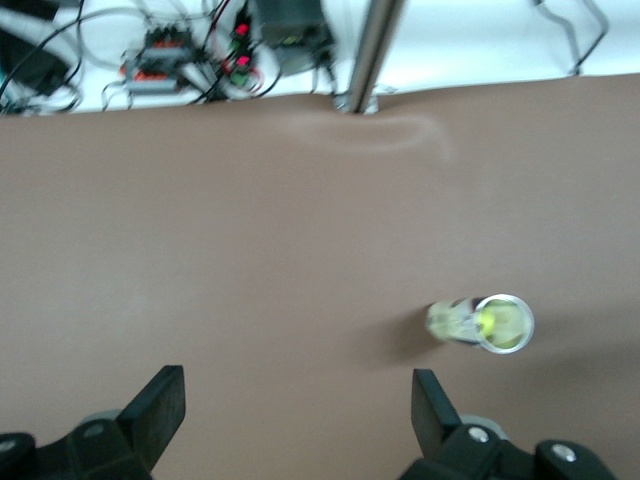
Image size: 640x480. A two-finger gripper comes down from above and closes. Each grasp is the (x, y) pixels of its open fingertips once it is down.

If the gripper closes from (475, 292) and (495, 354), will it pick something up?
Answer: Yes

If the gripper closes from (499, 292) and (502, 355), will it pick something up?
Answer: Yes

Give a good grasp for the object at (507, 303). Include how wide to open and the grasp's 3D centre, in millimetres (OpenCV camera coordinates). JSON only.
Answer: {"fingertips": [[491, 355], [492, 290]], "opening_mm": 90, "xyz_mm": [237, 111, 541]}

